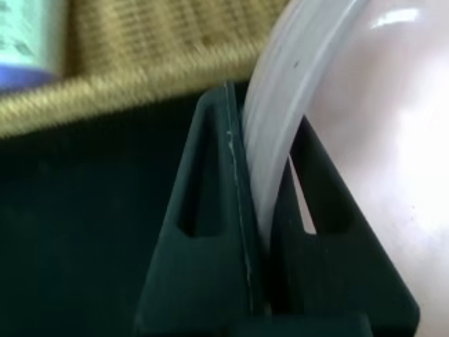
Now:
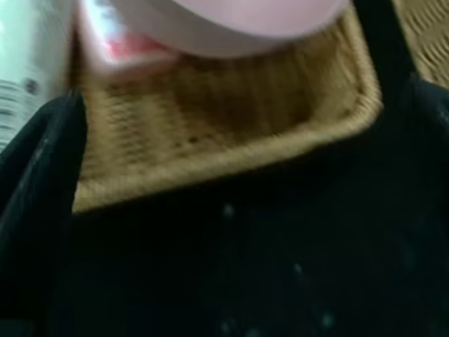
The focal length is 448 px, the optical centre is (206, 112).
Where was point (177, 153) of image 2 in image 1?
[186, 51]
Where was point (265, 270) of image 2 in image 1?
hidden
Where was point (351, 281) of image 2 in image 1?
hidden
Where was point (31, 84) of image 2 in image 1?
out of view
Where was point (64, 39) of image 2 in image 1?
out of view
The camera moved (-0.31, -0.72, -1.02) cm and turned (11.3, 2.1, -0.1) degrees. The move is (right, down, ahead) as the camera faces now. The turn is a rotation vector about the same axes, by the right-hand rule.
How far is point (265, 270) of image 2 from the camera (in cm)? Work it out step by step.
Match in image 1: hidden, so can't triangulate
Depth by eye: about 27.2 cm
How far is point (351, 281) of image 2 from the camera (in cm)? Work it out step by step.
Match in image 1: hidden, so can't triangulate
Depth by eye: about 28.3 cm
